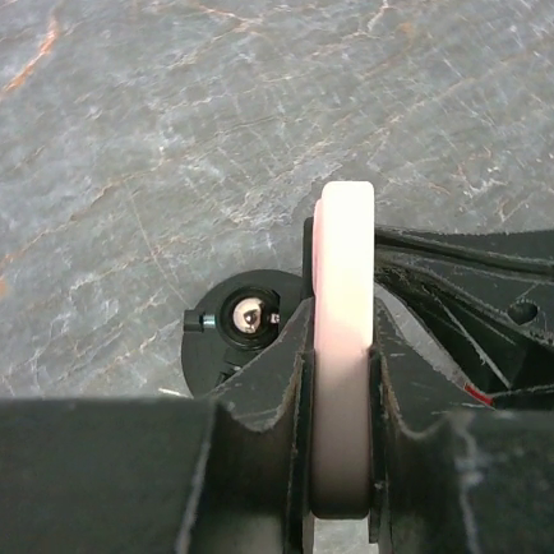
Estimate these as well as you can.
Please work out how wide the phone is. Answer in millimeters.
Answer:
about 11 mm
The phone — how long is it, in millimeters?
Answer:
about 68 mm
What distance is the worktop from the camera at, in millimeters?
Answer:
about 398 mm
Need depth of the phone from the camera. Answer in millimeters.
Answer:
about 105 mm
